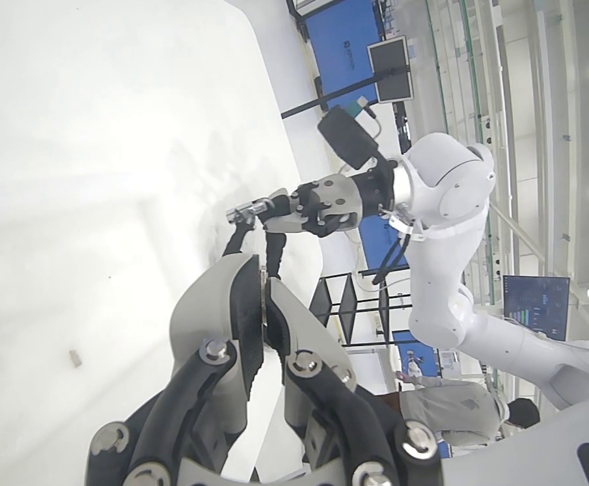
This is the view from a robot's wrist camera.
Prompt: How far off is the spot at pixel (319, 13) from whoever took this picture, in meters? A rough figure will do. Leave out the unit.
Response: 3.90

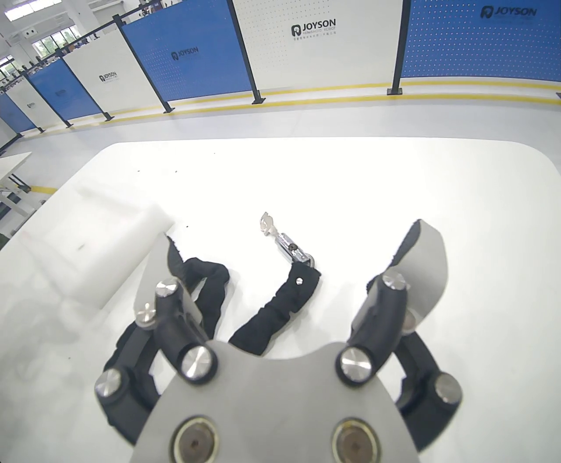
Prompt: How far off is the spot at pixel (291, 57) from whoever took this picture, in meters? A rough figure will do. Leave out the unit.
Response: 2.15

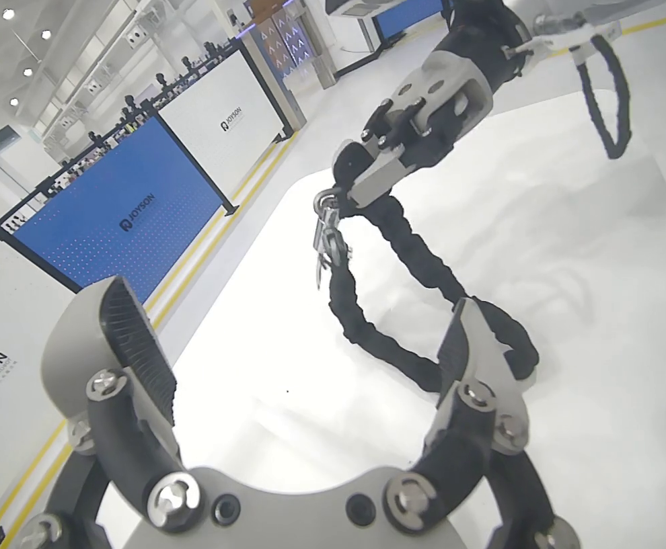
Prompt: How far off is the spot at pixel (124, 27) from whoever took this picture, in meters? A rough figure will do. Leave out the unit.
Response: 4.00

